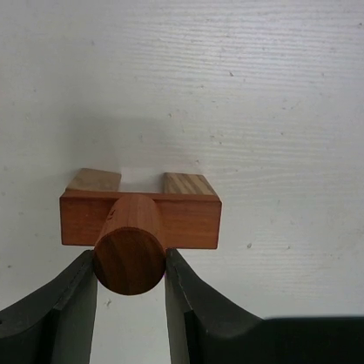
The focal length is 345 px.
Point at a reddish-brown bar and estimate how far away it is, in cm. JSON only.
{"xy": [194, 223], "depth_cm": 19.3}
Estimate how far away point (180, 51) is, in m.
0.232
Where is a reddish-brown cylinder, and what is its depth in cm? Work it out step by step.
Position in the image: (131, 248)
Endpoints: (95, 244), (165, 244)
Apparent span = 165 - 95 = 70 px
Physical span ~ 2.7 cm
Depth = focal length * physical span / apparent span = 345 * 2.7 / 70 = 13.3 cm
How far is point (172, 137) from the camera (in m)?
0.250
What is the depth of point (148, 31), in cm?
22.7
